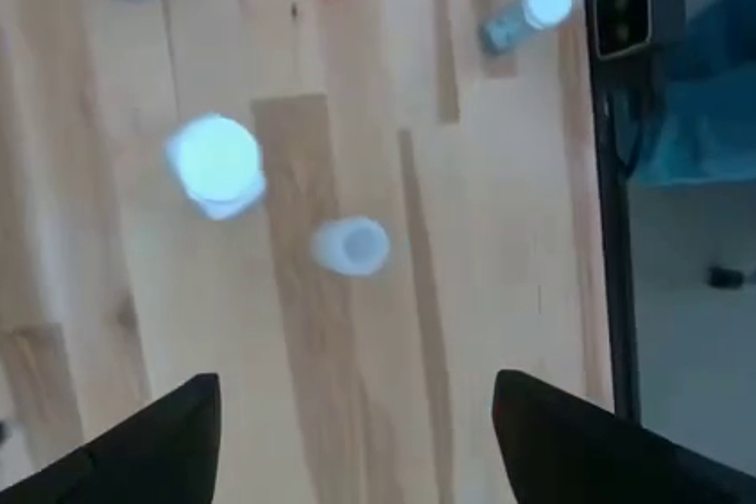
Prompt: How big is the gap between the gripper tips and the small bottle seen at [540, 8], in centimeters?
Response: 30.0cm

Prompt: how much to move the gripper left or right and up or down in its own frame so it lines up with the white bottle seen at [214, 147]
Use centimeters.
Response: Left: 5.3cm and up: 2.9cm

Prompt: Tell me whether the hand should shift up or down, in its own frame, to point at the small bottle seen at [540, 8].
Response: Up

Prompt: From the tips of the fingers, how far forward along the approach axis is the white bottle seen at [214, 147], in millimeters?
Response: 181mm

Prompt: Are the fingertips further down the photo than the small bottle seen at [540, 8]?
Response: Yes

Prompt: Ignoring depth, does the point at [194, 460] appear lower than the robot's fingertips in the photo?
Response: Yes

